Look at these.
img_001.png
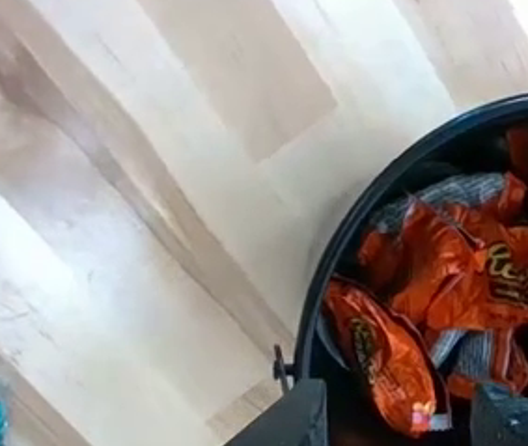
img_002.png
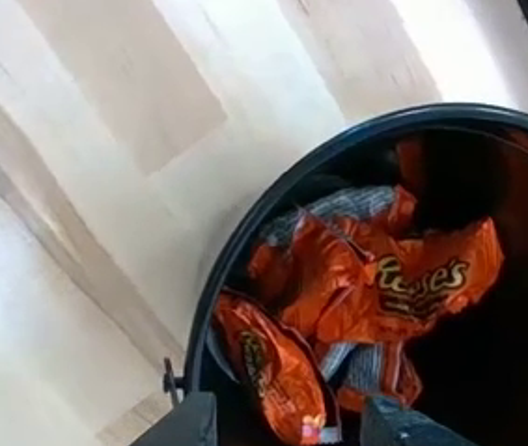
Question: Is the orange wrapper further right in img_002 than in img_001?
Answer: no

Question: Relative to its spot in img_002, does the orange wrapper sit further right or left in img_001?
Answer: right

